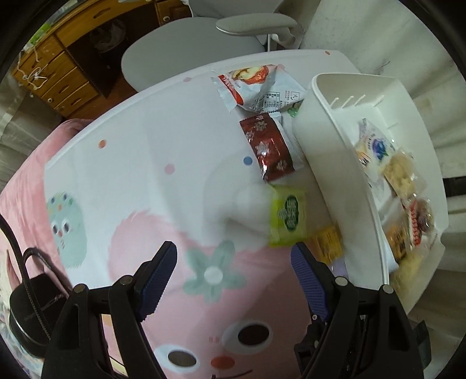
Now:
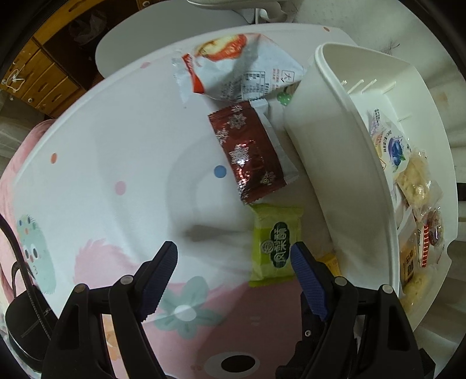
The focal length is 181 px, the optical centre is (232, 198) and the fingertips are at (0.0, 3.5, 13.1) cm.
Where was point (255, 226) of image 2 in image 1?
[273, 199]
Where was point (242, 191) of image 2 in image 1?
[264, 173]
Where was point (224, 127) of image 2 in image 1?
[251, 130]
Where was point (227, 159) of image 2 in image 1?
[253, 151]
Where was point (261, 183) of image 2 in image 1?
[277, 168]
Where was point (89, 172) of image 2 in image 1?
[140, 156]
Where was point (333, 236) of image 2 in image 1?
[330, 212]
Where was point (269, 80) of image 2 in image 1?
[282, 98]
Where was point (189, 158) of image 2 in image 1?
[226, 150]
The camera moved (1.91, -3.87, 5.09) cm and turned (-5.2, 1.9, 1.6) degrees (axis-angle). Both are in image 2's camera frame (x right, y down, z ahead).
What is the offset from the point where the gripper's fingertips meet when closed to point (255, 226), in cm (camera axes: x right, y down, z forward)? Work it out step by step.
In image 1: (273, 199)
Lens distortion: small
Without the rotation = (273, 199) rotated by (5.2, -1.9, -1.6) degrees = (267, 182)
Parallax in y = 182 - 226 = -44 px
Pixels from centre = 182 - 198 = -16 px
Depth = (focal length * move down - pixels from centre * move ahead) / parallax = (181 * (-3.87) - (-16) * 5.09) / (-44) = (-700.47 - (-81.44)) / (-44) = -619.03 / (-44) = 14.1 cm
Right of the camera = (x - centre x) * depth / focal length = (255 - 232) * 14.1 / 181 = 1.8 cm
Down from the camera = (y - centre y) * depth / focal length = (226 - 198) * 14.1 / 181 = 2.2 cm
Offset = (right, down, depth) - fingertips = (1.8, 2.2, 14.1) - (0.0, 3.5, 13.1) = (1.8, -1.3, 1.0) cm
Would closing now pinch that exact spot? maybe
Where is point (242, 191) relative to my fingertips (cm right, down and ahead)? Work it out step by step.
In image 1: (264, 173)
Lens distortion: small
Without the rotation = (264, 173) rotated by (5.2, -1.9, -1.6) degrees = (257, 155)
Parallax in y = 155 - 191 = -36 px
Pixels from centre = 155 - 198 = -43 px
Depth = (focal length * move down - pixels from centre * move ahead) / parallax = (181 * (-3.87) - (-43) * 5.09) / (-36) = (-700.47 - (-218.87)) / (-36) = -481.6 / (-36) = 13.4 cm
Right of the camera = (x - centre x) * depth / focal length = (242 - 232) * 13.4 / 181 = 0.7 cm
Down from the camera = (y - centre y) * depth / focal length = (191 - 198) * 13.4 / 181 = -0.5 cm
Offset = (right, down, depth) - fingertips = (0.7, -0.5, 13.4) - (0.0, 3.5, 13.1) = (0.7, -4.0, 0.3) cm
Would closing now pinch that exact spot? no
